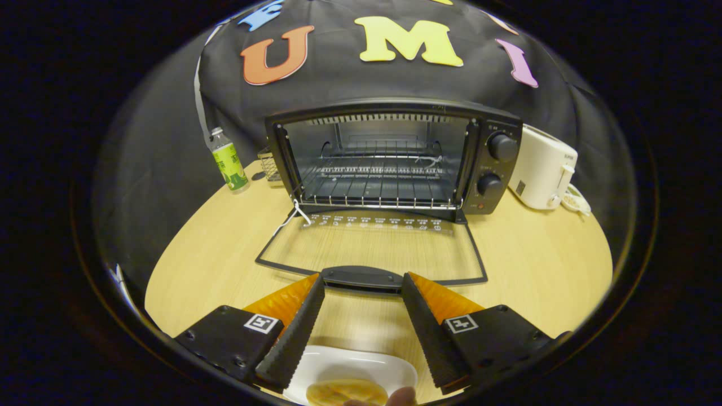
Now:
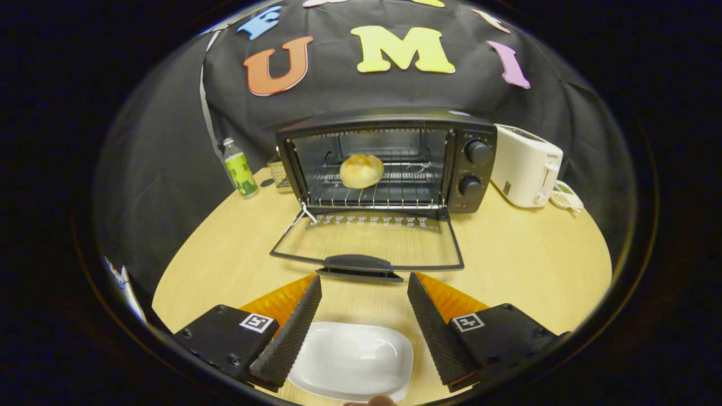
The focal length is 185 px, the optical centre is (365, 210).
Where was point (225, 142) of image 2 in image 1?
[214, 132]
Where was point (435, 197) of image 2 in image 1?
[450, 195]
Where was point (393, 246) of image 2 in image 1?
[401, 251]
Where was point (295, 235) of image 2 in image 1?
[286, 237]
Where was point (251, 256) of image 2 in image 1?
[238, 259]
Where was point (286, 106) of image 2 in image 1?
[282, 96]
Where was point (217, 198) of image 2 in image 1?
[205, 193]
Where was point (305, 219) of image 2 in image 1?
[298, 219]
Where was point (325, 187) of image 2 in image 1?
[321, 181]
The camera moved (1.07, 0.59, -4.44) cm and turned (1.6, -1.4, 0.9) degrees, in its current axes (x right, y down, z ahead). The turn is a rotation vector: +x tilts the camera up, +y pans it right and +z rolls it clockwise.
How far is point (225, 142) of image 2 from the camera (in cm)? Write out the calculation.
In image 1: (214, 132)
Lens distortion: too large to triangulate
Depth ≈ 34.6 cm
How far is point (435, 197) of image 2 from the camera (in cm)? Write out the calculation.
In image 1: (450, 195)
Lens distortion: small
Corrected for the turn = (450, 195) rotated by (-1.6, 1.4, -0.9) degrees = (455, 199)
Shift in x = 455 − 435 = 20 px
Pixels from centre = 455 − 365 = 90 px
Depth = (focal length × move right − pixels from centre × move ahead) ÷ shift = (185 × 1.07 − 90 × (-4.44)) ÷ 20 = (197.95 − (-399.6)) ÷ 20 = 597.55 ÷ 20 = 29.9 cm
